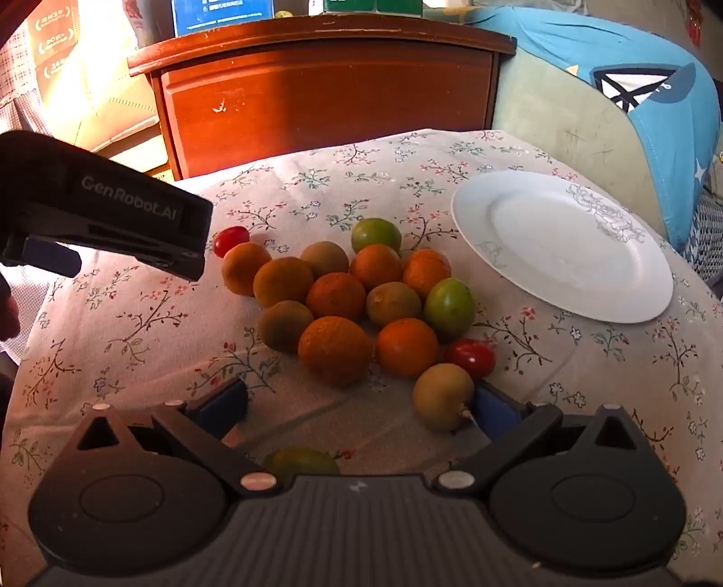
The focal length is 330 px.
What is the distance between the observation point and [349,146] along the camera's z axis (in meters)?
0.368

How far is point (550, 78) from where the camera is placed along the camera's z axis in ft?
1.003

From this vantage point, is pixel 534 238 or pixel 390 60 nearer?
pixel 534 238

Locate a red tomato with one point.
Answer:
[470,356]

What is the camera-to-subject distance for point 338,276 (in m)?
0.176

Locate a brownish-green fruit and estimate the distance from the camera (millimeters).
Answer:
(443, 397), 126 millimeters

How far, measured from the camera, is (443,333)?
0.535 ft

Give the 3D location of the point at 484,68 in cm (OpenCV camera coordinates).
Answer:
(18.0, -33.0, 36.2)

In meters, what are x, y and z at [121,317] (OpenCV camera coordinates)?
(-0.158, 0.009, 0.186)

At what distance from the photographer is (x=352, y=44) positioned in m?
0.300

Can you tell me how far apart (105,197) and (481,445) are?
0.167m

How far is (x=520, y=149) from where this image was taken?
367mm

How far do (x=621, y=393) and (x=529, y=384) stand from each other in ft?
0.206

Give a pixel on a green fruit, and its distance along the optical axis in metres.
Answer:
[300,463], 0.111 metres

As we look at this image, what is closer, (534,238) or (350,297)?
(350,297)

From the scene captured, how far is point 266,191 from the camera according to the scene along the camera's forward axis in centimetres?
30.2

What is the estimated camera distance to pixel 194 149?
33.0 cm

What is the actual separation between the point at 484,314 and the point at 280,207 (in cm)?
18.9

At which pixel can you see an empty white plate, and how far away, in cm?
(560, 244), 22.8 cm

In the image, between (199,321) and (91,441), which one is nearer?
(91,441)

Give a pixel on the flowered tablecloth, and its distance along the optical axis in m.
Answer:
(136,324), 0.182 m

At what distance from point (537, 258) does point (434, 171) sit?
162 millimetres
